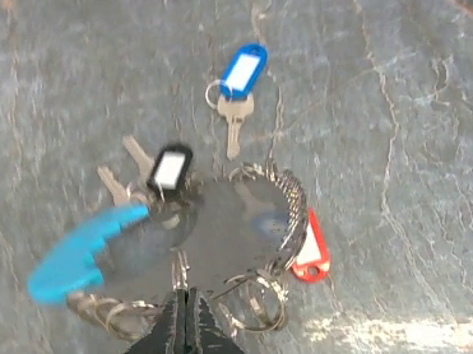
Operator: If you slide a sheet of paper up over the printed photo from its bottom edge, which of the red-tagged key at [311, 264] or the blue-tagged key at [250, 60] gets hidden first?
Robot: the red-tagged key
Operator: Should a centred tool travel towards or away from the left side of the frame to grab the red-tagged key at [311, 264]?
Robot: away from
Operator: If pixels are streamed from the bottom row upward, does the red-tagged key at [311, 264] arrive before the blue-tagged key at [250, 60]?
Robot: yes
